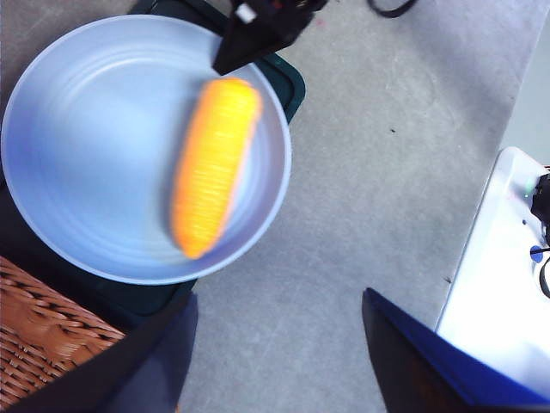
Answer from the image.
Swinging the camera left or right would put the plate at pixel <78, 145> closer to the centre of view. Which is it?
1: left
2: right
1: left
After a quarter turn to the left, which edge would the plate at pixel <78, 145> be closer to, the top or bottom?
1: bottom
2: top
1: bottom
